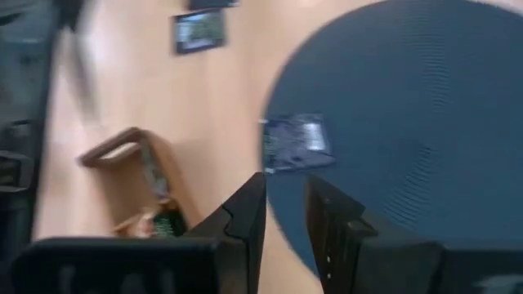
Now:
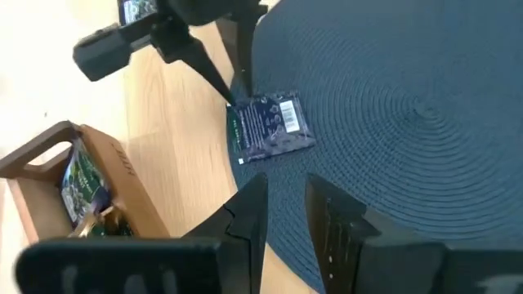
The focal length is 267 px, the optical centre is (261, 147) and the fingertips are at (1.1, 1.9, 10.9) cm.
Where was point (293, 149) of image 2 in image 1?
[314, 165]
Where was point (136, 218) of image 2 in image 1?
[185, 208]
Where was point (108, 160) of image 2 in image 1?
[164, 161]
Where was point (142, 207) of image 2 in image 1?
[188, 199]
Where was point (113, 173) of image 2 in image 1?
[168, 171]
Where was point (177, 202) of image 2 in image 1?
[217, 200]
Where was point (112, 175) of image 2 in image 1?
[167, 172]
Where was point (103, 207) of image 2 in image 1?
[161, 198]
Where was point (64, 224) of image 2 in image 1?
[127, 206]
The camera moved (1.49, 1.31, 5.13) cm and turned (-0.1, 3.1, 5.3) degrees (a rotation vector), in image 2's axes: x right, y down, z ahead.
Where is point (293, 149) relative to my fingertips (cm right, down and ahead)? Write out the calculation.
Same point in image 1: (314, 165)
Lens distortion: small
With the camera's turn undone = (314, 165) rotated by (0.1, -3.1, -5.3) degrees = (301, 160)
Parallax in y = 160 - 149 = 11 px
Pixels from centre = 160 - 147 = 13 px
Depth = (focal length × move down - pixels from centre × move ahead) / parallax = (267 × 1.31 - 13 × 5.13) / 11 = (349.77 - 66.69) / 11 = 283.08 / 11 = 25.7 cm
Right of the camera = (x - centre x) × depth / focal length = (293 - 261) × 25.7 / 267 = 3.1 cm
Down from the camera = (y - centre y) × depth / focal length = (149 - 147) × 25.7 / 267 = 0.2 cm
Offset = (right, down, depth) - fingertips = (3.1, 0.2, 25.7) - (1.1, 1.9, 10.9) = (2.0, -1.7, 14.8) cm
Between the fingers? no
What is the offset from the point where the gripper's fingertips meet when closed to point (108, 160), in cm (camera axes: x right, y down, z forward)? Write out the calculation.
Same point in image 1: (164, 161)
Lens distortion: small
With the camera's turn undone = (164, 161) rotated by (0.1, -3.1, -5.3) degrees = (149, 171)
Parallax in x = 149 - 108 = 41 px
Pixels from centre = 149 - 261 = -112 px
Depth = (focal length × move right - pixels from centre × move ahead) / parallax = (267 × 1.49 - (-112) × 5.13) / 41 = (397.83 - (-574.56)) / 41 = 972.39 / 41 = 23.7 cm
Right of the camera = (x - centre x) × depth / focal length = (108 - 261) × 23.7 / 267 = -13.6 cm
Down from the camera = (y - centre y) × depth / focal length = (160 - 147) × 23.7 / 267 = 1.2 cm
Offset = (right, down, depth) - fingertips = (-13.6, 1.2, 23.7) - (1.1, 1.9, 10.9) = (-14.7, -0.7, 12.8) cm
Between the fingers? no
